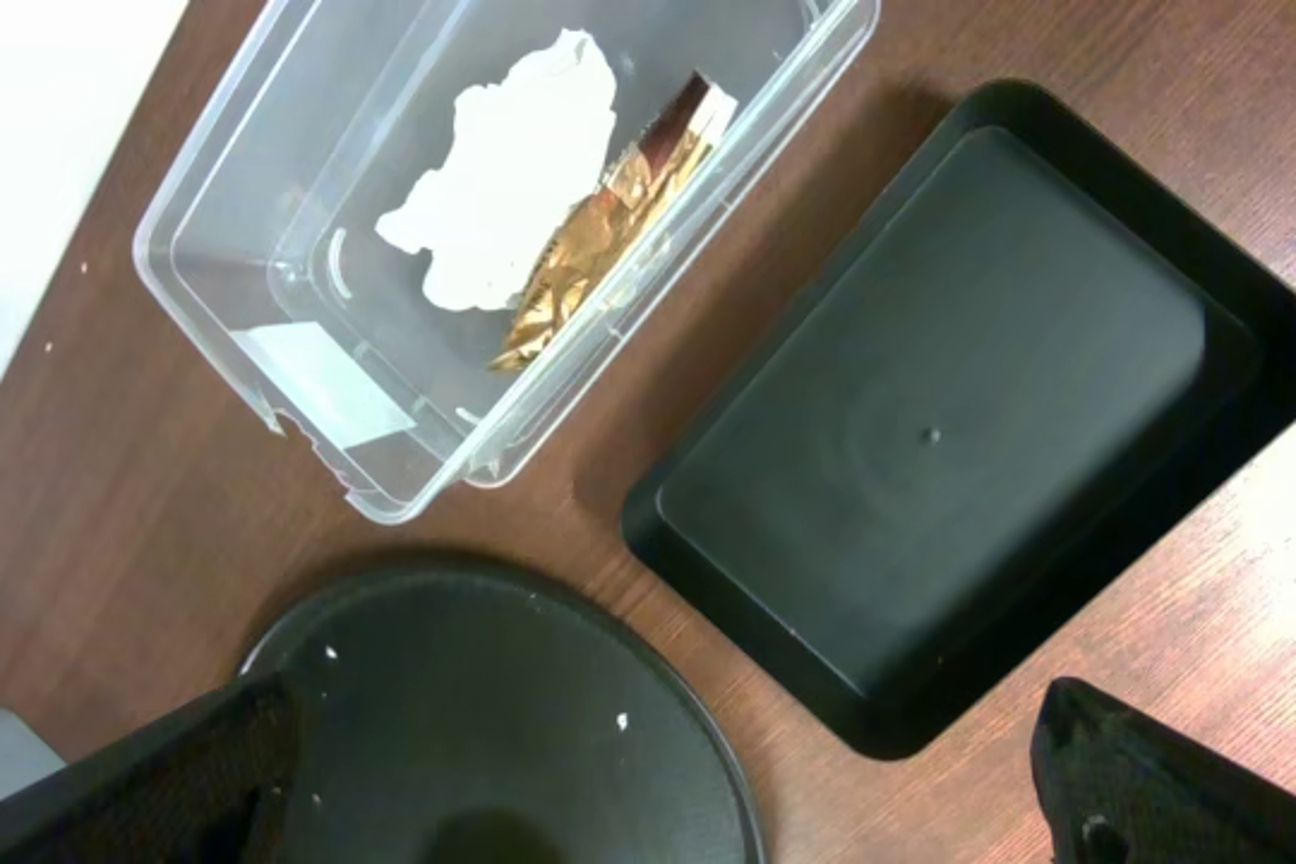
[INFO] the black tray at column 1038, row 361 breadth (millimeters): 193
